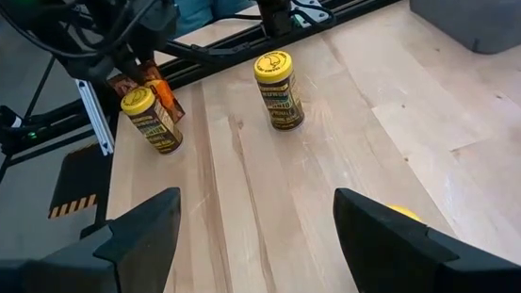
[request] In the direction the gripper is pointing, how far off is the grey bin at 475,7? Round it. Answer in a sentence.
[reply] Along the gripper's pointing direction, the grey bin at 475,7 lies ahead of the fingertips by 13in.
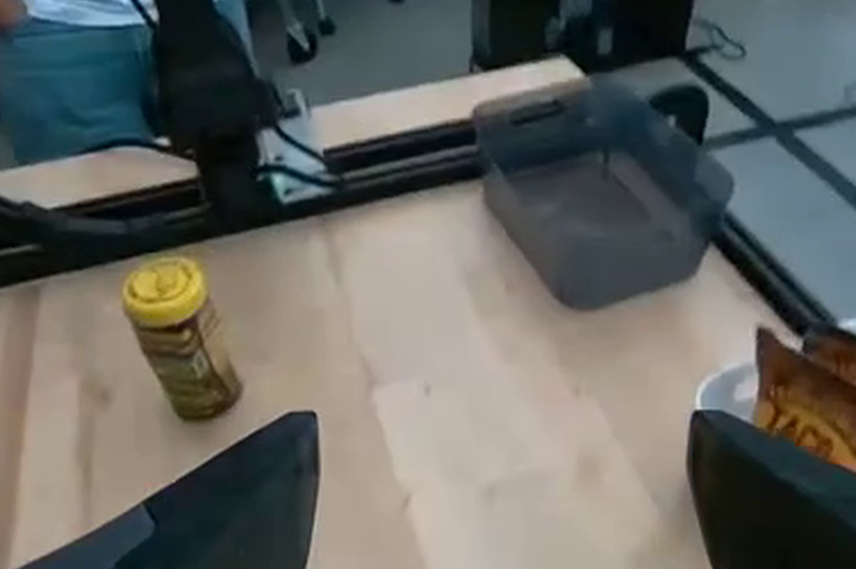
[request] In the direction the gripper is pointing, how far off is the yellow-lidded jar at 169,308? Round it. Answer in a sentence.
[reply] Along the gripper's pointing direction, the yellow-lidded jar at 169,308 lies ahead of the fingertips by 12in.
